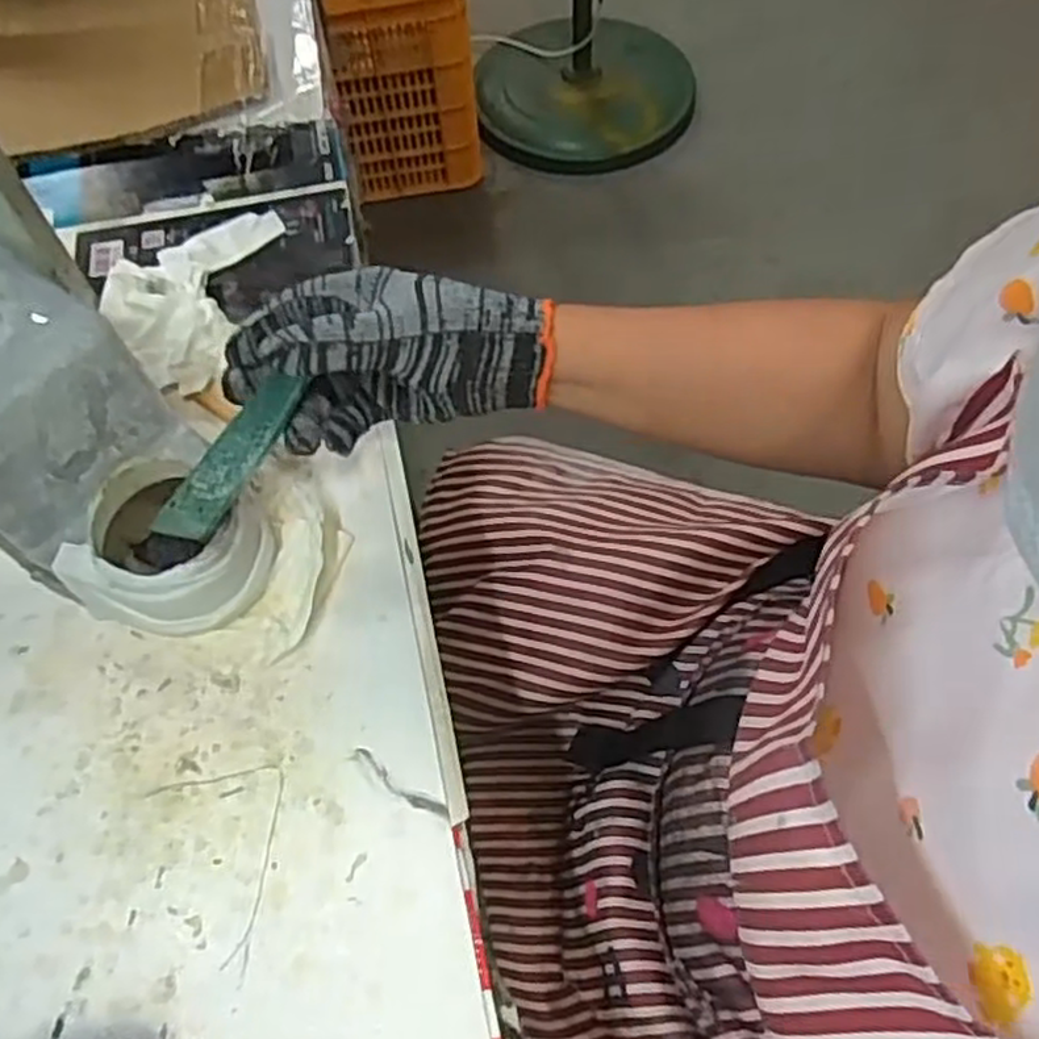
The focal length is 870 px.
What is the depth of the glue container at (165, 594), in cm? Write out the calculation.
Endpoints: (59, 548), (278, 547)
Real span ≈ 11.0 cm
Apparent span = √((278 - 59)² + (548 - 547)²) = 219 px
Depth = focal length × real span / apparent span = 870 × 11.0 / 219 = 43.7 cm
